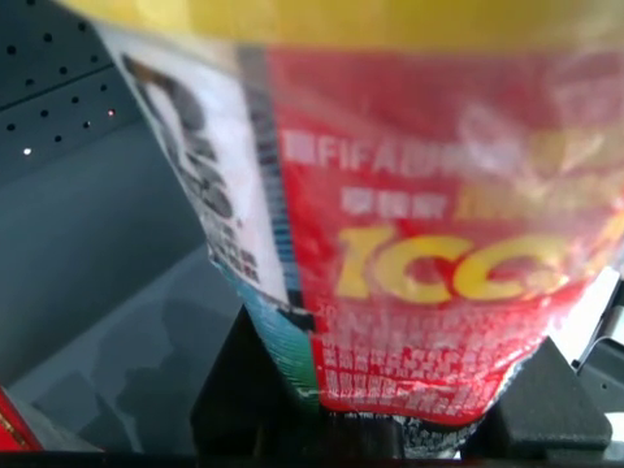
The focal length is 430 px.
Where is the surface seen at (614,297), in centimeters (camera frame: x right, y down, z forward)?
(33.3, 6.9, 44.3)

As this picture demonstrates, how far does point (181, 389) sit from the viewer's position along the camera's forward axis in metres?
0.26

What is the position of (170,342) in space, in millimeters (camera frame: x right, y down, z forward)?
(-92, 71, 282)

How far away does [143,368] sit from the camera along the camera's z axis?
0.891 ft

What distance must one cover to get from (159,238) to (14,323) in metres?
0.11

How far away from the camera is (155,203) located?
1.172 feet

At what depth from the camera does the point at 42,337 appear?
284 mm

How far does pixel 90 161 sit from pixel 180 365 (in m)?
0.21

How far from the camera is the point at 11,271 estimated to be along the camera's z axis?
30.5cm

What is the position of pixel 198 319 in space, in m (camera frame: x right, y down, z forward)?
(-0.075, 0.057, 0.287)

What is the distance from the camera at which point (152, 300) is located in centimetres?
30.8

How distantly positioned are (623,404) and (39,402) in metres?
0.48

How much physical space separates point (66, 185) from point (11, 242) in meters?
0.06

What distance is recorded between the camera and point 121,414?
0.810ft

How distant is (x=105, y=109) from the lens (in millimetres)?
368

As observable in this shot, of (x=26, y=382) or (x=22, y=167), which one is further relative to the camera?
(x=22, y=167)

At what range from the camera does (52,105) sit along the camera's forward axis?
13.16 inches

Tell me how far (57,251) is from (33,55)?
0.452 feet

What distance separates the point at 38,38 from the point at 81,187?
0.11 m

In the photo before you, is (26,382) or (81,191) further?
(81,191)
